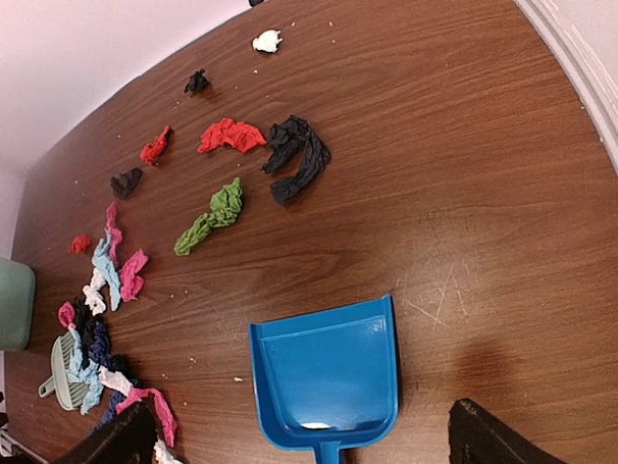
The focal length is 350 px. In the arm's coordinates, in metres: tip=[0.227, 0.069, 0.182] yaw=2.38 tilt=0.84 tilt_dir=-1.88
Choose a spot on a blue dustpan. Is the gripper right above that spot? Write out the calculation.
Blue dustpan: pixel (324, 366)
Spot straight below the gripper: (405, 377)
Gap right in the picture ≈ -0.065 m
Gap up in the picture ≈ 0.011 m
Picture right, in the arm's axes = (cos(yaw), sin(yaw)) = (cos(2.38), sin(2.38)) = (-0.724, 0.690)
Picture up, in the arm's axes = (-sin(yaw), cos(yaw)) = (-0.690, -0.724)
Move = gap right × picture right + gap up × picture up = -0.065 × (-0.724, 0.690) + 0.011 × (-0.690, -0.724) = (0.039, -0.053) m
Goal = tip + move = (0.227, 0.069) + (0.039, -0.053) = (0.266, 0.016) m
Length of the move = √(0.039² + (-0.053)²) = 0.066 m
Lined up (within 0.02 m)? 0.066 ≥ 0.02, so no
